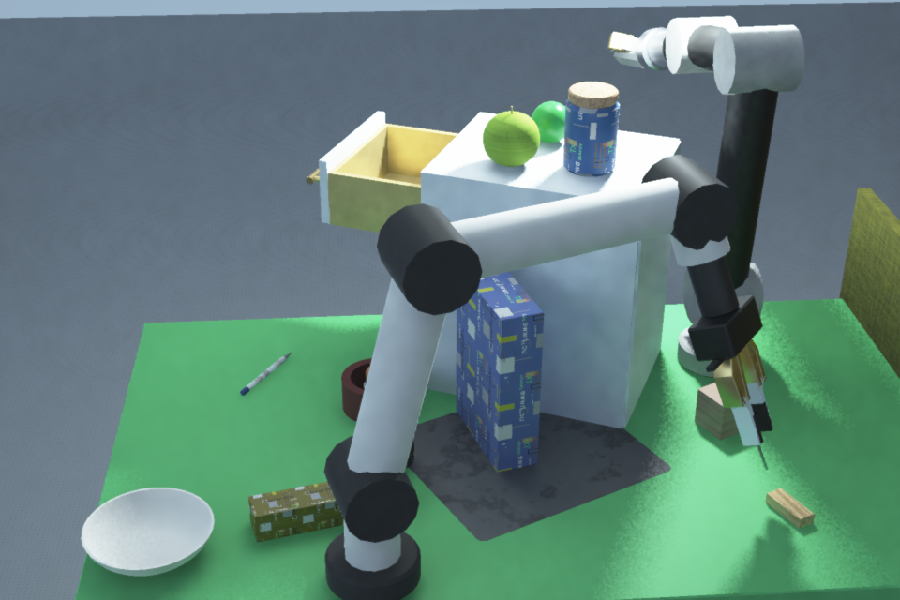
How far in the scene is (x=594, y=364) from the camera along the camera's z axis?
5.780 feet

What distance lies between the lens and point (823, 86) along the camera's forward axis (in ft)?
16.576

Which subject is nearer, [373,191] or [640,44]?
[373,191]

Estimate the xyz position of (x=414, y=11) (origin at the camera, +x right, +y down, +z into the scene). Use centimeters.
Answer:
(-15.9, -130.5, 591.3)

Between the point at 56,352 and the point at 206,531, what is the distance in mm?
1863

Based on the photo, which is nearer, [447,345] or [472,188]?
[472,188]

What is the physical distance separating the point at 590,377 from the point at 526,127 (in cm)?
34.9

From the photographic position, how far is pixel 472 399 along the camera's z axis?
1.751m

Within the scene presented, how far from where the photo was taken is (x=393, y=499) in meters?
1.423

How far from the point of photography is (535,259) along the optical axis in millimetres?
1400

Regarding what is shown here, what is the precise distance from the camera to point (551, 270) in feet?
5.641

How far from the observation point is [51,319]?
11.248 feet

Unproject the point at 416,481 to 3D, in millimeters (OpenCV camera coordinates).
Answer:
(-43, 234, 1687)

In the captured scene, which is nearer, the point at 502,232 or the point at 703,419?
the point at 502,232

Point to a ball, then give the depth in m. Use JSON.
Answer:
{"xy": [550, 121], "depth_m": 1.776}

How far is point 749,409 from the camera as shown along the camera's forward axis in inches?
62.77

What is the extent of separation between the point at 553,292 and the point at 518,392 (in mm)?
158

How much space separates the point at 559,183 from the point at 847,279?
654 millimetres

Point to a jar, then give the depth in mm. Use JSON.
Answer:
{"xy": [591, 128], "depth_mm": 1672}
